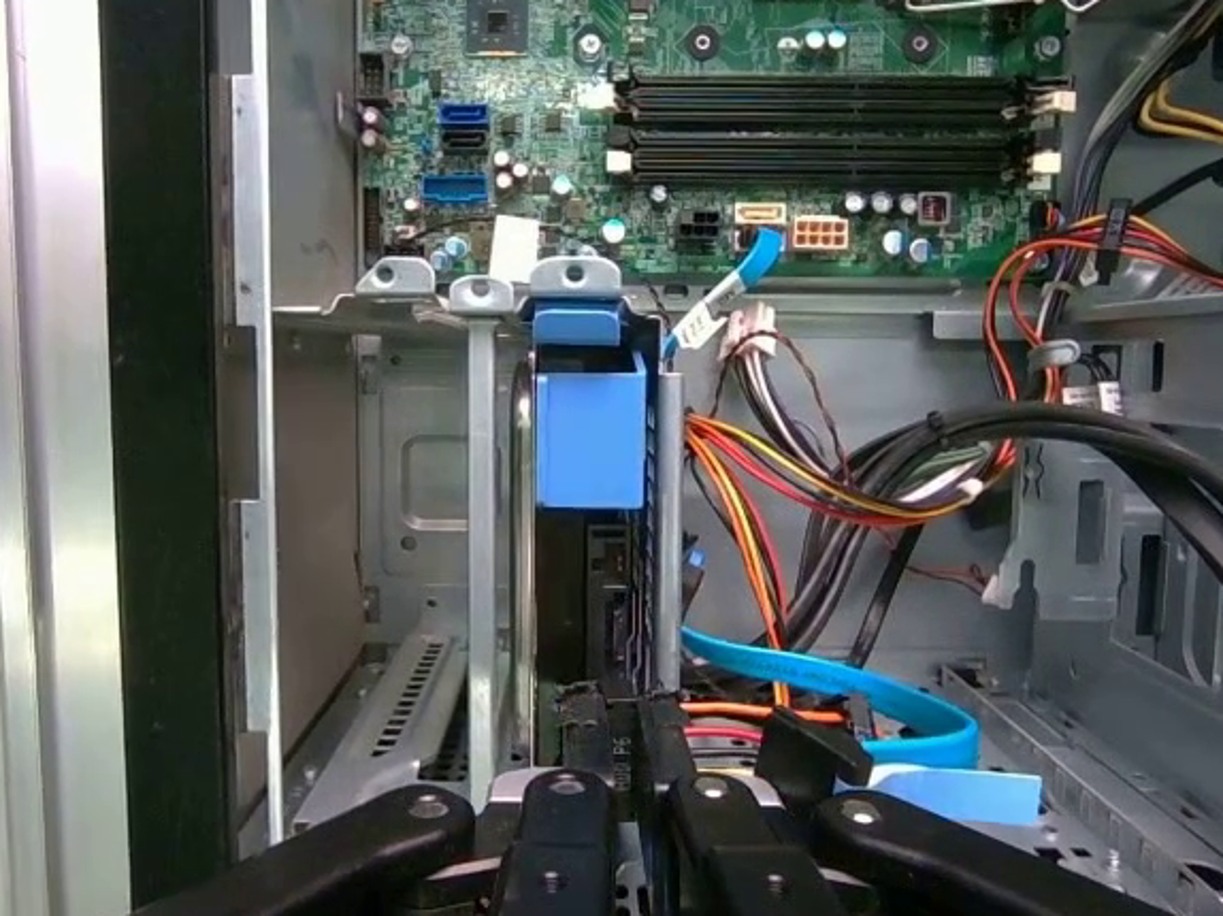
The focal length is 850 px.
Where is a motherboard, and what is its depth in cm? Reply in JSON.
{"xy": [638, 82], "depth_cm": 28.5}
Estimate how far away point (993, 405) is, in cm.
24.9
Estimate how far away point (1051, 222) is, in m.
0.281
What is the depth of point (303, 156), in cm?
24.1
